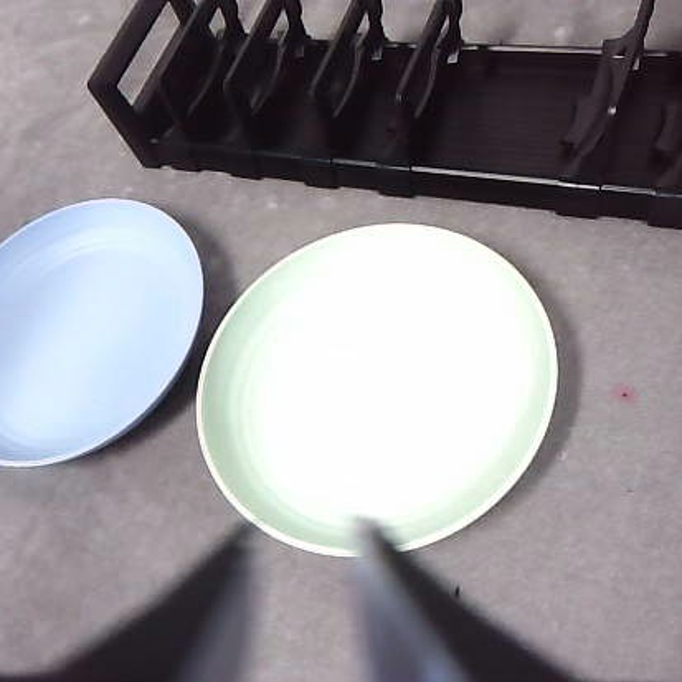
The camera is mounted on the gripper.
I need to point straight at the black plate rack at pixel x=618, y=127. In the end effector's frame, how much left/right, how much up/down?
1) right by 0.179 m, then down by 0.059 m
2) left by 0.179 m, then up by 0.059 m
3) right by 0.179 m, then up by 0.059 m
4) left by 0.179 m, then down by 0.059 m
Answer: 3
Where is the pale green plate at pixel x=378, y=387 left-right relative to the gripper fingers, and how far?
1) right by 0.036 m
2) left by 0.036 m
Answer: 1
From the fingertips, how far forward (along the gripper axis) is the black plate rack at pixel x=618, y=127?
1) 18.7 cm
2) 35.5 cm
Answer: 2
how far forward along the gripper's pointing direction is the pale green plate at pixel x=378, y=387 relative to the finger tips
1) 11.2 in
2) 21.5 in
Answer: 1
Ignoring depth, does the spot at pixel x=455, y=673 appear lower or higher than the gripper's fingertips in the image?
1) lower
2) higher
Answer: 1
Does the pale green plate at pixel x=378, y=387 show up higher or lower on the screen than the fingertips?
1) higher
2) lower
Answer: 1
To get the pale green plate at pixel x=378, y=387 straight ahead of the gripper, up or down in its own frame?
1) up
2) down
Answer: 2
